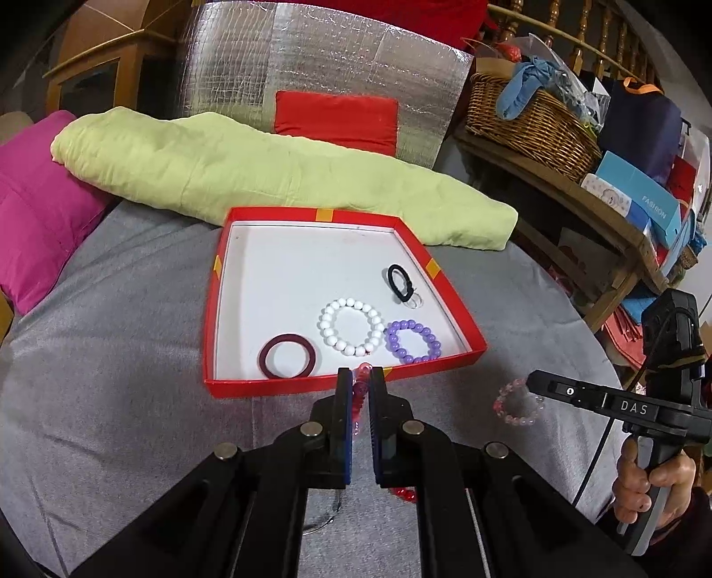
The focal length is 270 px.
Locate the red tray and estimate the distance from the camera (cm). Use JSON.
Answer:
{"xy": [214, 311], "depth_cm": 23.3}

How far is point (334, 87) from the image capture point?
70.0 centimetres

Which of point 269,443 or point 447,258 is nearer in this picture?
point 269,443

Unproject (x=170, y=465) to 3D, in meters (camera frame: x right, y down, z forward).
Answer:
(-0.132, 0.114, 0.136)

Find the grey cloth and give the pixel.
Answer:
[111,378]

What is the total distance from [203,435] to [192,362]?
69mm

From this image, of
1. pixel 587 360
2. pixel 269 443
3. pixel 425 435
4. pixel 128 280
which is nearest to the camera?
pixel 425 435

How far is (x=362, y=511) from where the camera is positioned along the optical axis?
0.15m

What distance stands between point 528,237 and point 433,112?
57.7cm

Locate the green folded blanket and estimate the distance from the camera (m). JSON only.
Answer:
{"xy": [267, 165], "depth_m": 0.344}

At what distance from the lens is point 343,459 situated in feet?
0.24

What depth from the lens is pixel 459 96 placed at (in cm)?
72.7

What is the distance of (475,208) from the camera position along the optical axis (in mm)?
479

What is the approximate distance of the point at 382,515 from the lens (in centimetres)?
15.1

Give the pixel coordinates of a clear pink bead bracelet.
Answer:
(519, 403)

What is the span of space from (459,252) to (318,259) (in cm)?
29.2

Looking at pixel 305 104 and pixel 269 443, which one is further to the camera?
pixel 305 104

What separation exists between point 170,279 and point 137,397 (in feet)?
0.48

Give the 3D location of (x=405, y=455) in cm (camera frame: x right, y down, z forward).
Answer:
(1.5, 4.6, 7.4)

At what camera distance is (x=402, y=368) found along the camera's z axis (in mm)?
227

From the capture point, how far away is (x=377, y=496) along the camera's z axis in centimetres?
16.2
